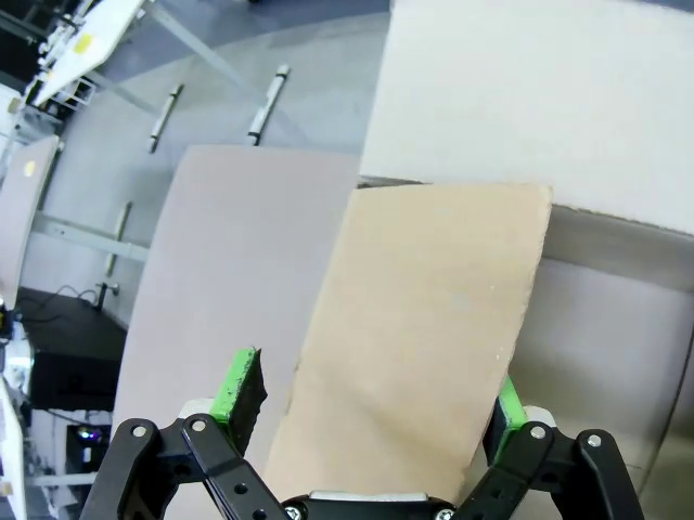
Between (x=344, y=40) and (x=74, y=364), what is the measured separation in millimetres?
1512

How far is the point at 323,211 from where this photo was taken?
361 millimetres

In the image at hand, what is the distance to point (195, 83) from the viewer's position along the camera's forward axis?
174.5 centimetres

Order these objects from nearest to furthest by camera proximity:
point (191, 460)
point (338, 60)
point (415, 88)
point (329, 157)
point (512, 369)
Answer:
point (191, 460)
point (415, 88)
point (512, 369)
point (329, 157)
point (338, 60)

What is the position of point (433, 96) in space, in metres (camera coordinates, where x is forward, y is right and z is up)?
(0.163, 0.036, 0.083)

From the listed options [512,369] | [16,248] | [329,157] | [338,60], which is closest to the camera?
[512,369]

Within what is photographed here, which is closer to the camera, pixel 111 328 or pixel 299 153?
pixel 299 153

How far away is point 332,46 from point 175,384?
138.3 centimetres

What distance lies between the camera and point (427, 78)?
165 mm

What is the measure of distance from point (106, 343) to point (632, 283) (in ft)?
5.153

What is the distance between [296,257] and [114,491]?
1.005ft

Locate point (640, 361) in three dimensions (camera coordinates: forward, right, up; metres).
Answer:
(0.207, 0.188, -0.054)

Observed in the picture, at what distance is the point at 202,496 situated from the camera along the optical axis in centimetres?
38.8

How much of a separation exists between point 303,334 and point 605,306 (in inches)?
9.88

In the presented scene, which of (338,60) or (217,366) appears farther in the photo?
(338,60)

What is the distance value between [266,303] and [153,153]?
186.0cm

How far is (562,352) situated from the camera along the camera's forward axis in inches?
9.39

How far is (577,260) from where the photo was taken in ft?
0.747

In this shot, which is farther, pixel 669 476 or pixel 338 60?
pixel 338 60

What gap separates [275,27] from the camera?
5.046 ft

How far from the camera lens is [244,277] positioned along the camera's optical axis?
15.78 inches

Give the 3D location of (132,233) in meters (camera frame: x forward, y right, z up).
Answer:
(1.756, -1.122, 0.237)

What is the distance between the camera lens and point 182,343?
17.32 inches
